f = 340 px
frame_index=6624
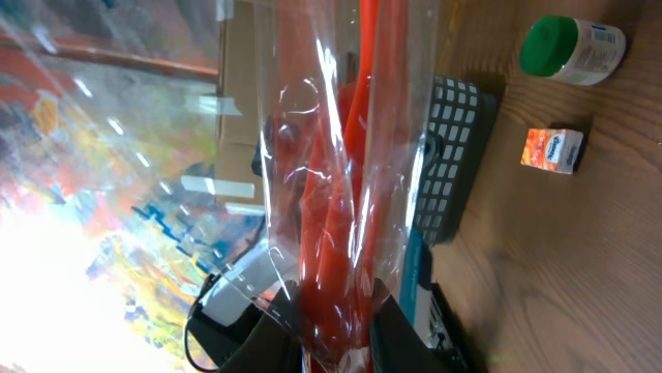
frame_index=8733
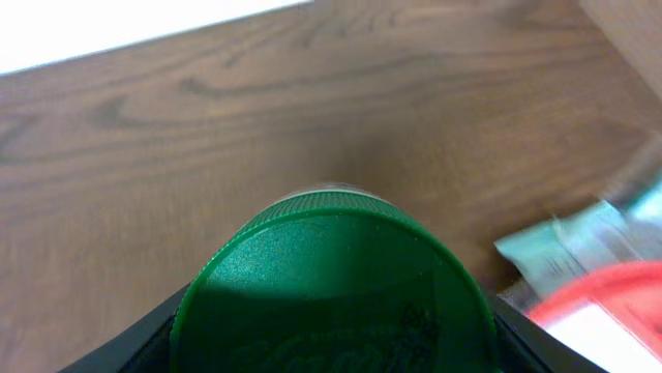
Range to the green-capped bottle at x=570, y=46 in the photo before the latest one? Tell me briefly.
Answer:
About 36 cm.
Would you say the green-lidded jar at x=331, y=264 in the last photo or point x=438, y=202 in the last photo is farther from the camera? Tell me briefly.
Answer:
Looks like point x=438, y=202 in the last photo.
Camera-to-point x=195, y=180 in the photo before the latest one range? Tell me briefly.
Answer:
Somewhere near 105 cm.
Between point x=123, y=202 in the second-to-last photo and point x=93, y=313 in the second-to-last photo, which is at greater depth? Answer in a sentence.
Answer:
Point x=93, y=313 in the second-to-last photo lies farther out.
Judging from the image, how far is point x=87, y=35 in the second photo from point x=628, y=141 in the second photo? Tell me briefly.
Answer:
Close to 49 cm.
